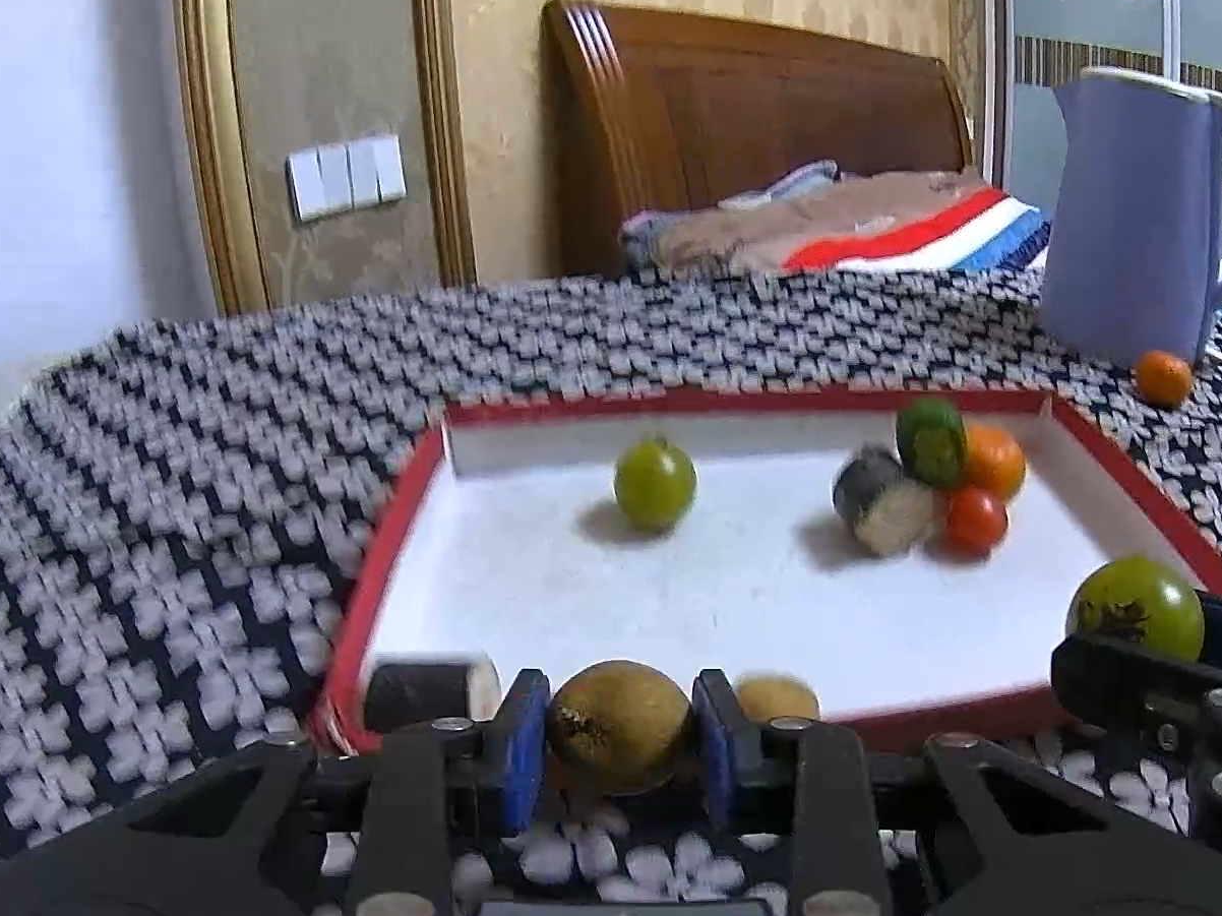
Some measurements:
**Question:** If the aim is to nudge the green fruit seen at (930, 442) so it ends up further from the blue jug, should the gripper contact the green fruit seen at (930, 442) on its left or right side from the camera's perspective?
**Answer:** right

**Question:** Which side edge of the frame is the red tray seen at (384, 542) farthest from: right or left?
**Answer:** right

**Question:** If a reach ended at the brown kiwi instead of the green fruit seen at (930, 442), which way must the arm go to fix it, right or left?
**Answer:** right

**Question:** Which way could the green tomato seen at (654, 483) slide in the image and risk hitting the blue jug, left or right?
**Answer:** right

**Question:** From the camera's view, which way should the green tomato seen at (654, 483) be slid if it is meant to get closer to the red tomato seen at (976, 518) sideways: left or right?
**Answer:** right

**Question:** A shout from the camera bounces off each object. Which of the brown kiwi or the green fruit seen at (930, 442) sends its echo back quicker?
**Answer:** the brown kiwi

